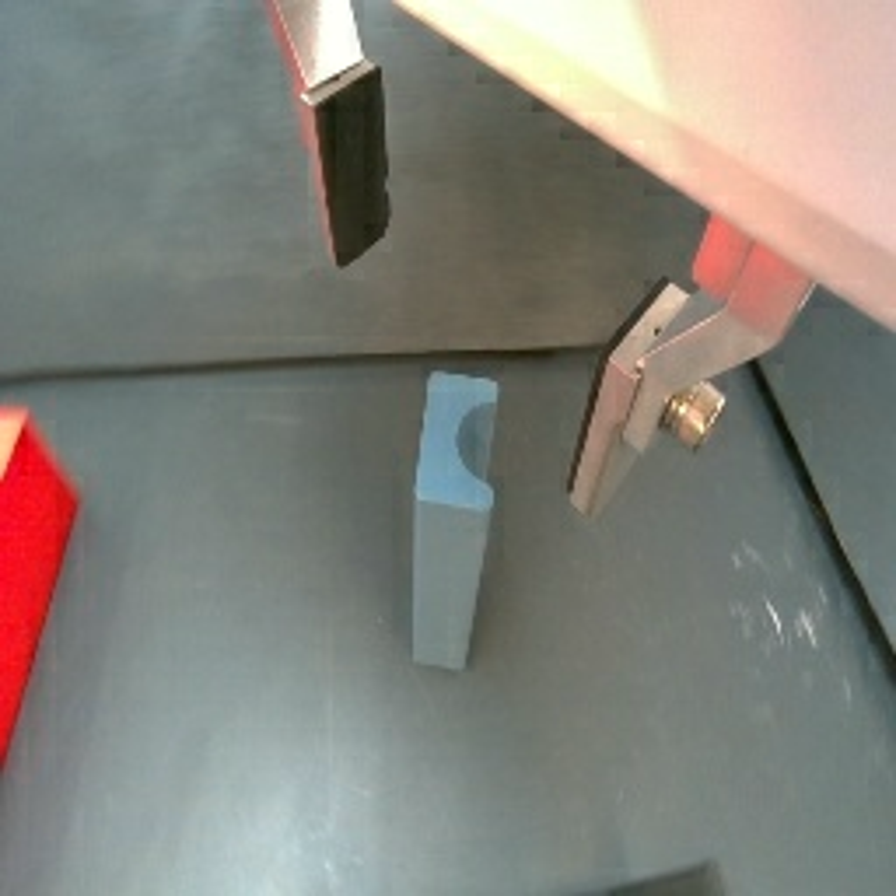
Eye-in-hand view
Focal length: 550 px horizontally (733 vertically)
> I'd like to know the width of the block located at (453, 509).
0.022 metres
